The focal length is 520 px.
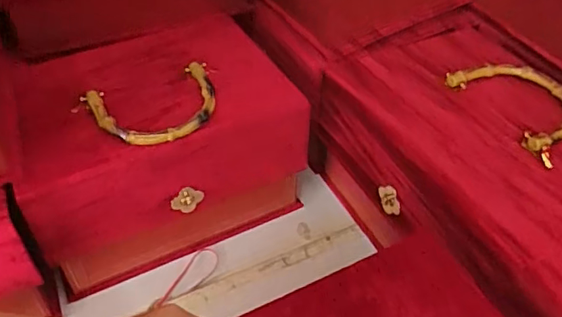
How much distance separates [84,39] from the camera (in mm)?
613

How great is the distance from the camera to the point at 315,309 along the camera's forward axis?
0.384m

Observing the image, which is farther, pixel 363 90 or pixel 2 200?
pixel 363 90

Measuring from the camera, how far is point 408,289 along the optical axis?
40.1cm

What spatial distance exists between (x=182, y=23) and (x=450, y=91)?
1.098 ft

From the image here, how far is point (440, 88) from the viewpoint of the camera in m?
0.571

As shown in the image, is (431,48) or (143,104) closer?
(143,104)

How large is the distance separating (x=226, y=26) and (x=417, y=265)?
1.289 feet

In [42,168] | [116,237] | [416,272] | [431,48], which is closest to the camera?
[416,272]

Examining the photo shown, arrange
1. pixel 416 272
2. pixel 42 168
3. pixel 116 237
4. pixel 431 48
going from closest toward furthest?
pixel 416 272 < pixel 42 168 < pixel 116 237 < pixel 431 48

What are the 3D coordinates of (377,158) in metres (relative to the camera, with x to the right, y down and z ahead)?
(0.102, 0.000, 0.550)

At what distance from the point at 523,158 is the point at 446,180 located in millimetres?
84

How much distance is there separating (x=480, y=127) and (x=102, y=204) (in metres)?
0.380

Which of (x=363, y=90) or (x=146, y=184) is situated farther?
(x=363, y=90)

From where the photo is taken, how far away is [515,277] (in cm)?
41.0

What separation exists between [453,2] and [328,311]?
470mm

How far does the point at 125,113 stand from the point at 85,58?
11.3 centimetres

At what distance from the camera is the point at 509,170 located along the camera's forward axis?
477 mm

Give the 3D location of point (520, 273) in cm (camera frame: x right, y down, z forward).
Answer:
(18.6, 8.9, 41.1)

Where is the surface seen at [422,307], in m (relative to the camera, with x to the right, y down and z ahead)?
(0.104, 0.110, 0.389)

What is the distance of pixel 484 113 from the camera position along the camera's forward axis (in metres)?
0.542

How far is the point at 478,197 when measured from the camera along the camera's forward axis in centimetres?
45.5

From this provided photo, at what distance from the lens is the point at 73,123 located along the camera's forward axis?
0.524 meters
